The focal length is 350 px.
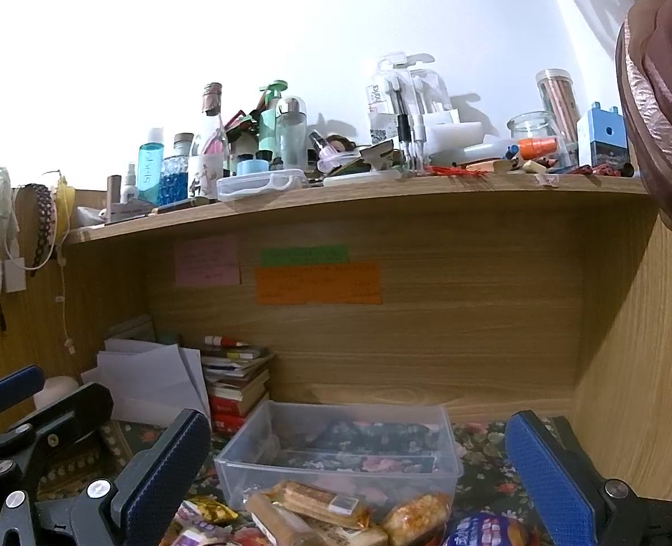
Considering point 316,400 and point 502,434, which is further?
point 316,400

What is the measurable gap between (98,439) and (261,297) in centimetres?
36.1

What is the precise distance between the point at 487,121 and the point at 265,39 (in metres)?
0.43

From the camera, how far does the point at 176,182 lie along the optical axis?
0.40 m

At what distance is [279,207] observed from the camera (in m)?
0.32

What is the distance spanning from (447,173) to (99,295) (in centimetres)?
56.6

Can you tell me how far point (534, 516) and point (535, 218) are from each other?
395mm

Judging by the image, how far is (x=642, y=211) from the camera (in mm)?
258

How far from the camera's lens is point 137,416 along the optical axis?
1.526 ft

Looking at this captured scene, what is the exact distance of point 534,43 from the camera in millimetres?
426

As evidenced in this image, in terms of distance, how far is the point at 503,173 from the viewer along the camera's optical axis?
26.4 cm

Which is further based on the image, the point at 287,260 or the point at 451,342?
the point at 287,260

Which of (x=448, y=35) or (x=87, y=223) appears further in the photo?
(x=448, y=35)

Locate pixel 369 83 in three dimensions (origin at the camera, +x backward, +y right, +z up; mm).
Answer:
(-457, 43, 279)

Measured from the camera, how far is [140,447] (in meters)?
0.41

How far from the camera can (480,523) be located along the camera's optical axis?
221mm

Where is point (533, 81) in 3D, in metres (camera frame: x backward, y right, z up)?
(-0.438, 0.307, 0.322)
